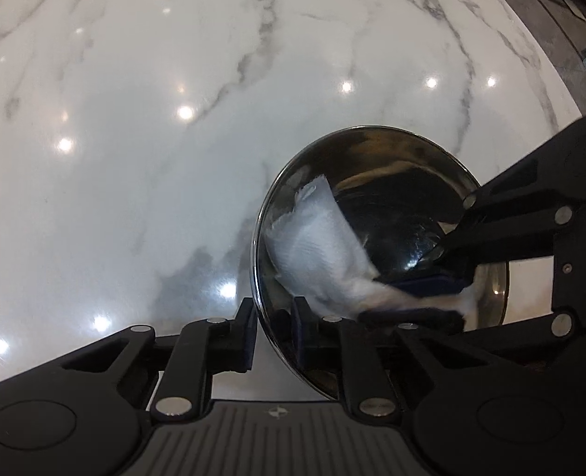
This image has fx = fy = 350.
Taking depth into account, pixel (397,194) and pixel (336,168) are 3.8 cm apart.
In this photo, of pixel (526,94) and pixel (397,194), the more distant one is pixel (526,94).
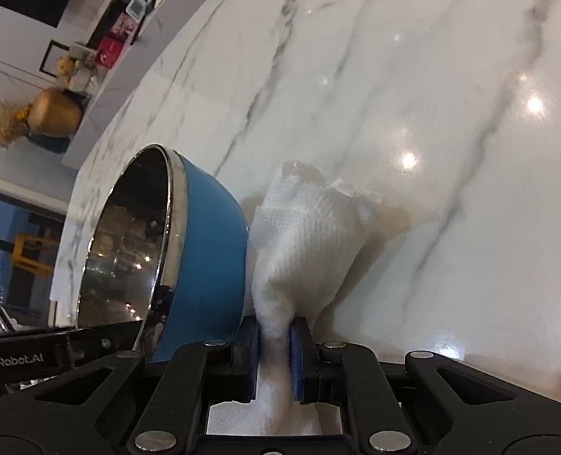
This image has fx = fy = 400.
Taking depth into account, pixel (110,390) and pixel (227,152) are 22.1 cm apart.
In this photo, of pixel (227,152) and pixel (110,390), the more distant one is pixel (227,152).
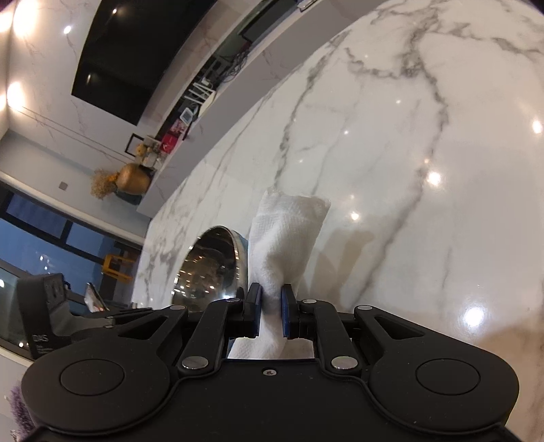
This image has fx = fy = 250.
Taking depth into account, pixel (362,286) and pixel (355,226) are 4.9 cm apart.
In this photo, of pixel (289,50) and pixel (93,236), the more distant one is pixel (93,236).
